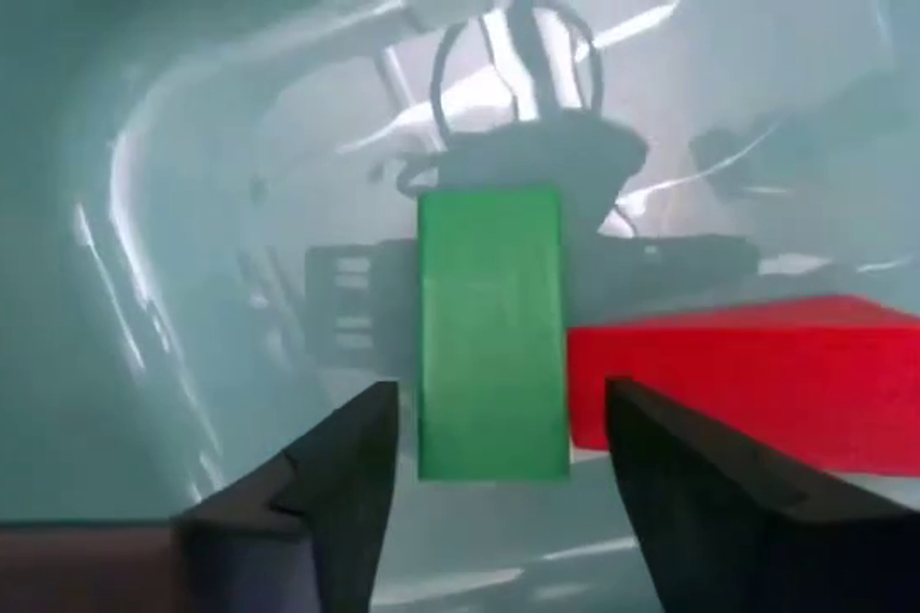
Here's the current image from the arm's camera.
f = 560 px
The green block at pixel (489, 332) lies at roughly 10.5 centimetres from the camera.
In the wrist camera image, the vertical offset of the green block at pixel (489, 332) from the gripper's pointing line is 1.5 centimetres up.
